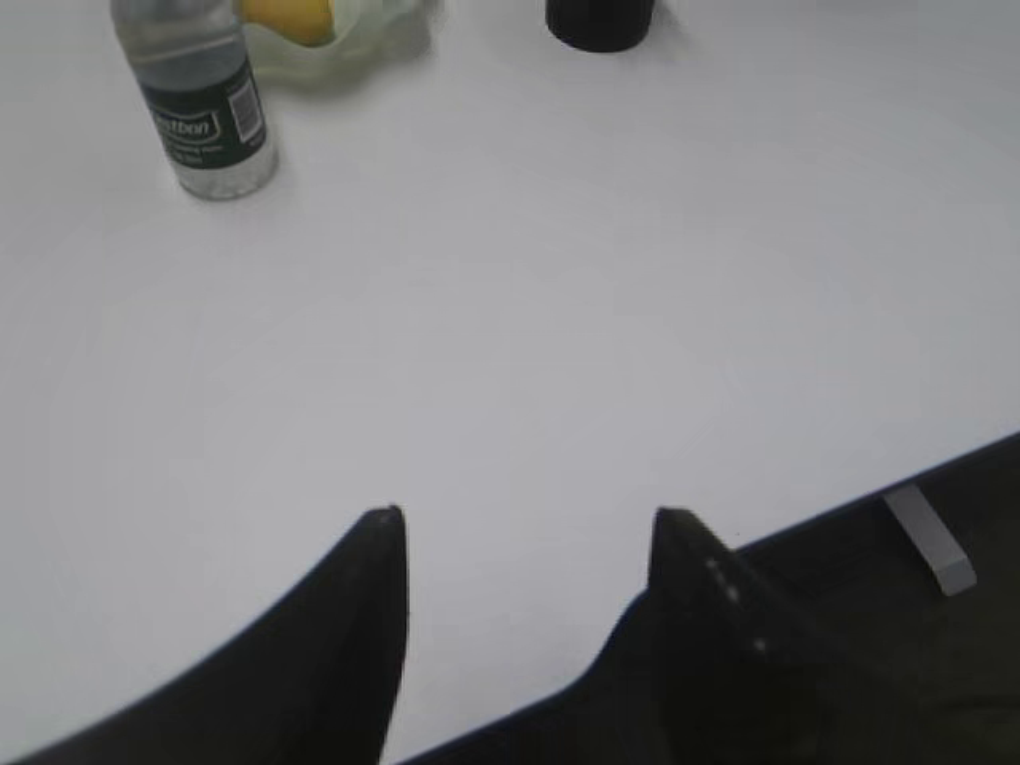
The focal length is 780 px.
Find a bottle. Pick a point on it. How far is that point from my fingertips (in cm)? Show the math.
Where the fingertips would meet: at (528, 586), depth ~ 12.0 cm
Bottle: at (185, 51), depth ~ 38.8 cm
Ahead = object depth - fingertip depth = 38.8 - 12.0 = 26.8 cm
Right of the fingertips ~ -16.2 cm
Down from the fingertips ~ -18.4 cm
Total distance = sqrt(ahead**2 + right**2 + down**2) = sqrt(26.8**2 + (-16.2)**2 + (-18.4)**2) = 36.3 cm
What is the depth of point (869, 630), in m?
1.132
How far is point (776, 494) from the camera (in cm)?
37.5
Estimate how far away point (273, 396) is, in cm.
39.1
